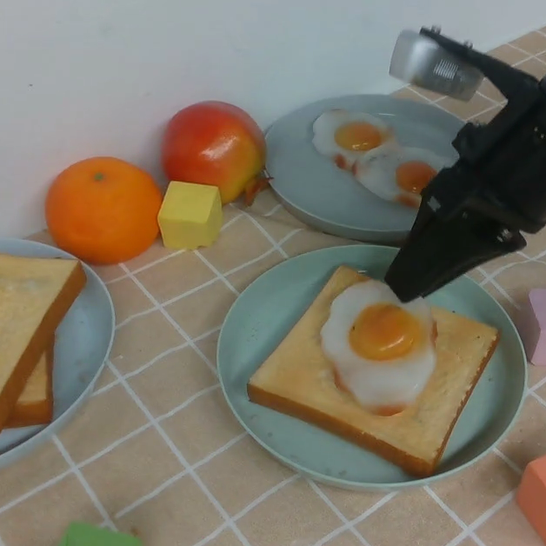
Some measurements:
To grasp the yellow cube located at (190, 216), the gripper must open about 1.7 inches.
